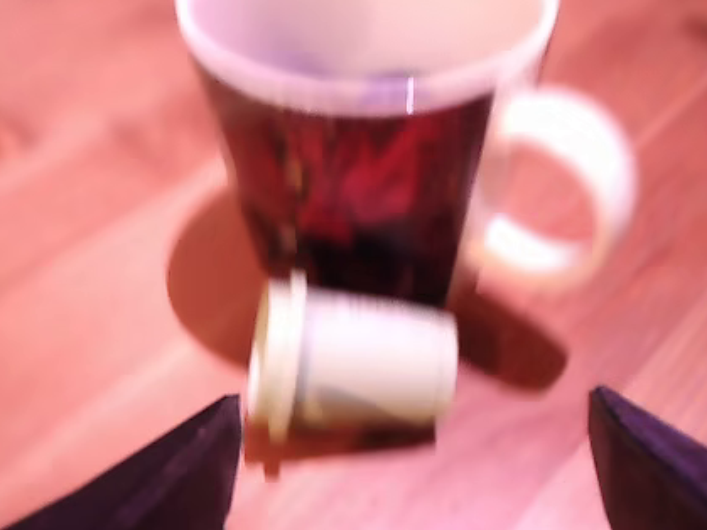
estimated depth of the capsule located at [351, 363] ... 6.6 inches
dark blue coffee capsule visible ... no
